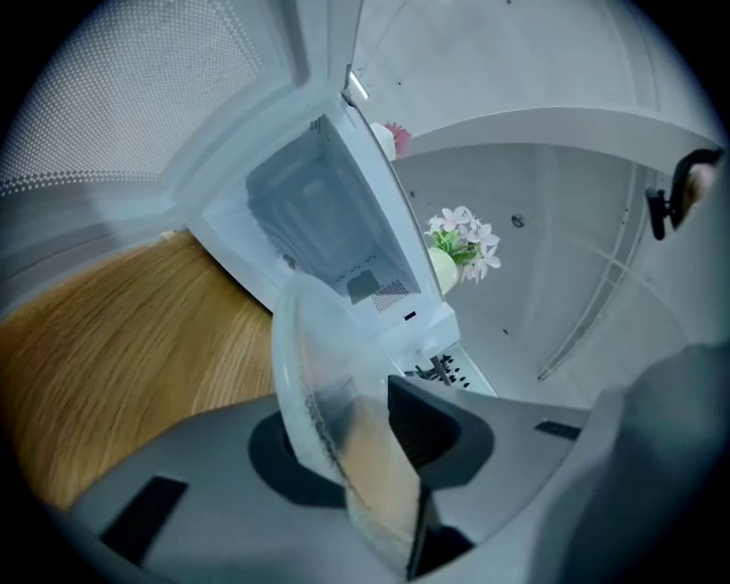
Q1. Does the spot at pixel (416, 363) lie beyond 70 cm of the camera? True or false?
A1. false

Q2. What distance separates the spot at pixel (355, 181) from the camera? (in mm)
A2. 307

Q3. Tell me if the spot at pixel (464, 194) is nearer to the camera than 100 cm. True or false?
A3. false

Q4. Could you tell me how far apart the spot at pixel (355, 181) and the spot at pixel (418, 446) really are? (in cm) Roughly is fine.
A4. 39

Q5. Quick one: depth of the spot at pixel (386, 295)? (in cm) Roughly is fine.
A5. 32

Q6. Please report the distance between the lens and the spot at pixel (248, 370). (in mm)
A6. 160

